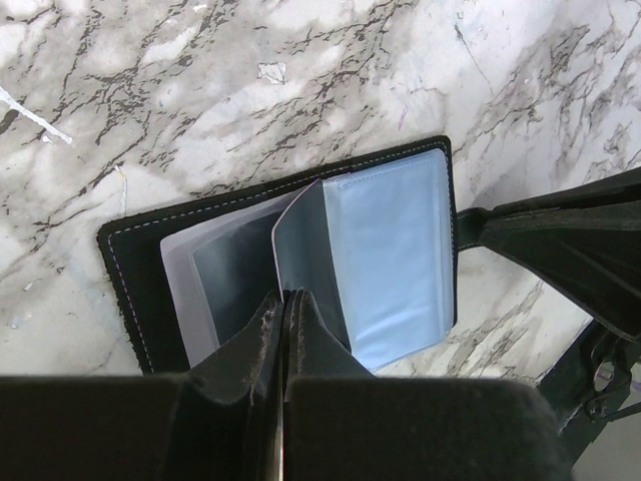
**Could you tell me how far apart the lifted grey leaf at <299, 246> and pixel <466, 332> really are? A rough figure will do. Tell me briefly.**
Somewhere around 13 centimeters.

**what depth is the marble worktop at <33, 120> at
A rough figure will do. Tell me briefly.**
Roughly 12 centimeters from the viewpoint.

**Work out how far the marble worktop at <33, 120> is from the black folding card holder at <133, 263>. A rough figure will do. Tell me briefly.**
My estimate is 5 centimeters.

**Taking depth into account, what's the distance between pixel <409, 266> and pixel <494, 228>? A rough figure will do. Tell me briefly.**
The distance is about 5 centimeters.

